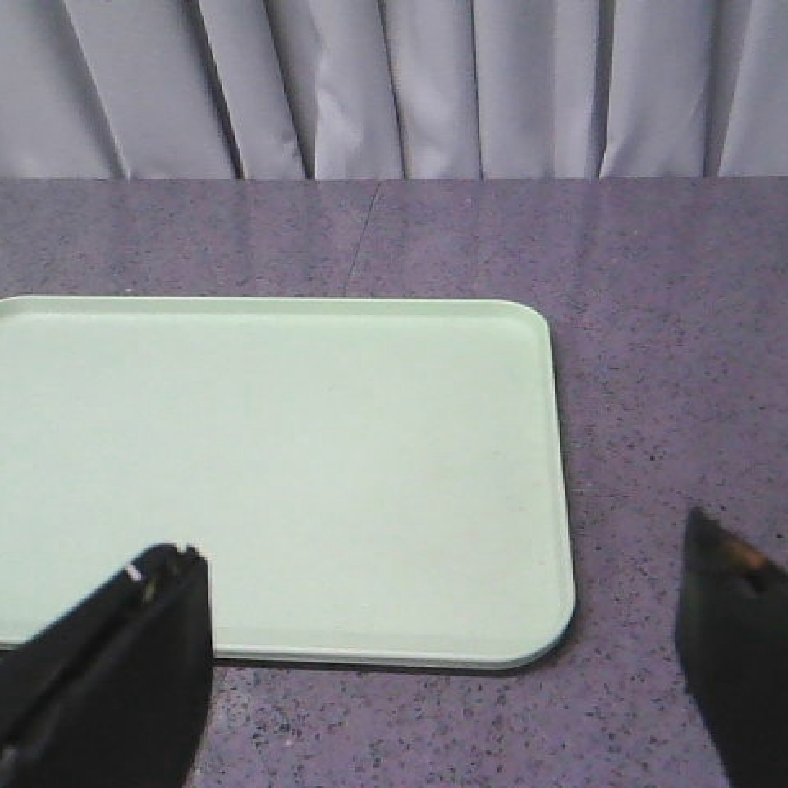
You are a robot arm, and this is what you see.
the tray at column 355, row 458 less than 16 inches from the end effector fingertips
yep

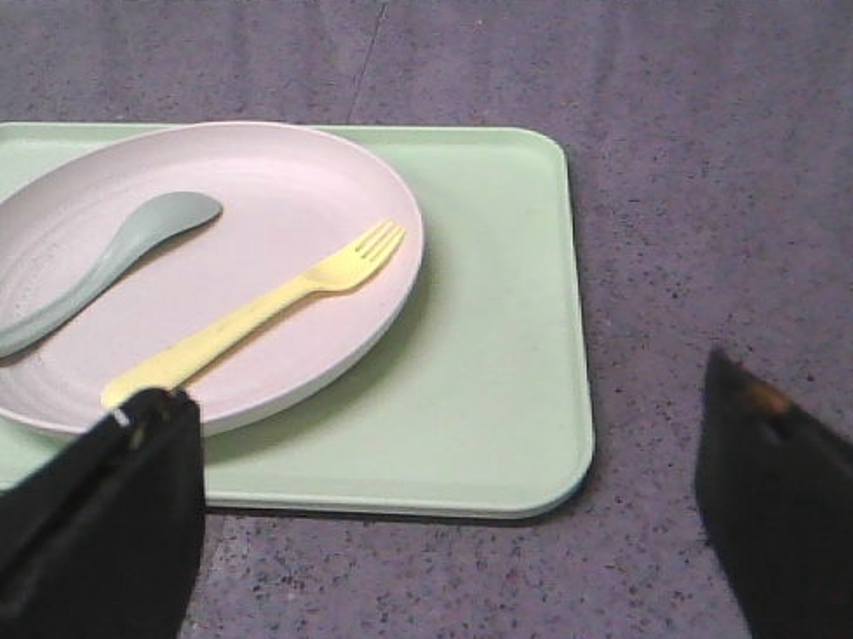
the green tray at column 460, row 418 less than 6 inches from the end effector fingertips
nope

